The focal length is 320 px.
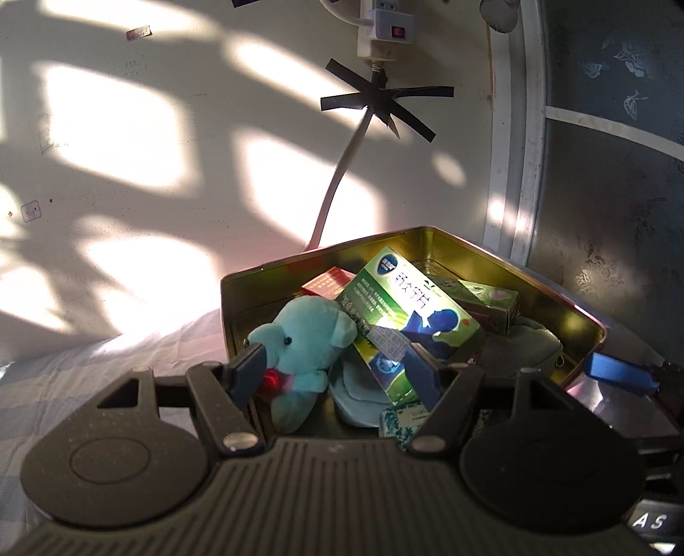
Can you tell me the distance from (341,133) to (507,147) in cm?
31.4

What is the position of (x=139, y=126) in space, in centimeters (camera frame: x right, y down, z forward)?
(-22.7, -17.3, 29.1)

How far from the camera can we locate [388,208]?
0.481m

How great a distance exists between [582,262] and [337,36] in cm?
53.9

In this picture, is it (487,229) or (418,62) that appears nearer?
(418,62)

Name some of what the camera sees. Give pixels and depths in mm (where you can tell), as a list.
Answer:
- dark patterned panel (620, 192)
- gold-lined metal tin (505, 264): 327 mm
- red box (326, 282): 372 mm
- pale checked bedsheet (85, 376): 303 mm
- green patterned packet (399, 421): 182 mm
- teal plush bear (306, 338): 229 mm

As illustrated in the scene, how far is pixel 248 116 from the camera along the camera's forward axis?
0.341 meters

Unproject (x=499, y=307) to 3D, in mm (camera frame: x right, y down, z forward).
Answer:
(160, 32, 279)

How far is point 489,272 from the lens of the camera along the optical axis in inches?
13.88

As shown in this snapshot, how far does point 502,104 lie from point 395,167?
0.249 m

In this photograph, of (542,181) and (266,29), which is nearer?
(266,29)

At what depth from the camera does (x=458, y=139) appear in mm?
475

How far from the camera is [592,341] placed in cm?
22.0

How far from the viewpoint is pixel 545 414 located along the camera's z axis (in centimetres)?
6.1

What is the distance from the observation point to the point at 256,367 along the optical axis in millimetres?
123

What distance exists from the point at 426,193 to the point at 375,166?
0.361 ft

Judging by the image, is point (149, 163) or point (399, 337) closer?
point (399, 337)

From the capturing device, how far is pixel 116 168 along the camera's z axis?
300 millimetres
